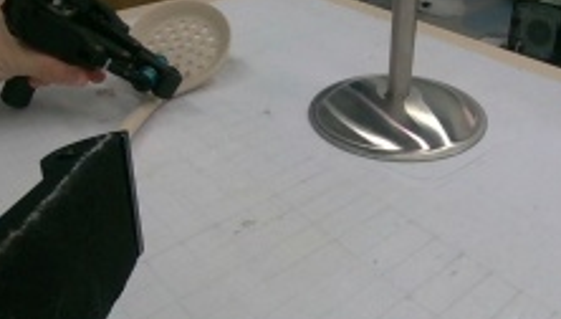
lens-to-pixel (481, 216) distance (inches)	13
depth of pixel (99, 46) (inches)	17
farthest of pixel (41, 259) and pixel (137, 173)	pixel (137, 173)
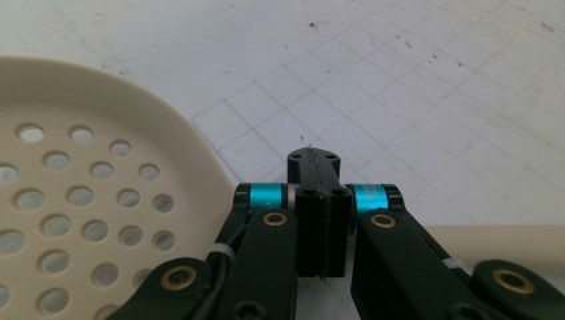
lens-to-pixel (441, 58) distance (inches)	6
depth of pixel (507, 227) (inches)	4
farthest of pixel (51, 70) and pixel (381, 35)	pixel (381, 35)
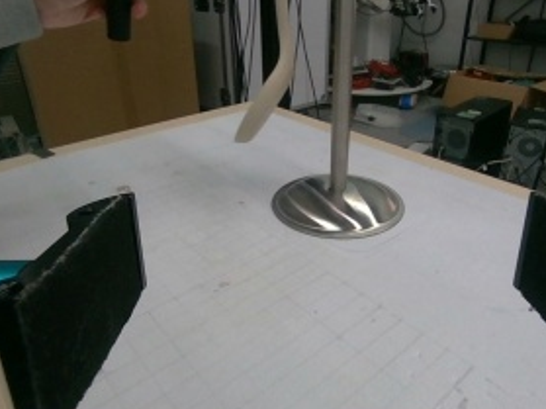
lens-to-pixel (533, 374) distance (inches)	11
depth of pixel (175, 85) (inches)	88
farthest of pixel (63, 42) and pixel (392, 296)	pixel (63, 42)
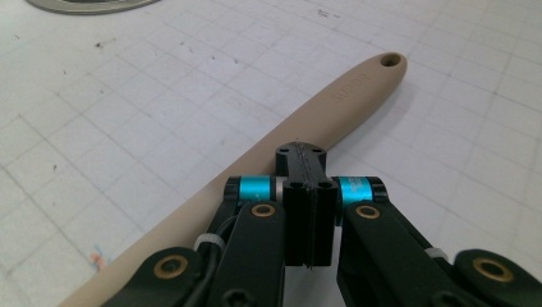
lens-to-pixel (54, 192) distance (inches)	5
depth of pixel (64, 136) (inches)	5
farthest of pixel (526, 111) and pixel (209, 33)	pixel (209, 33)
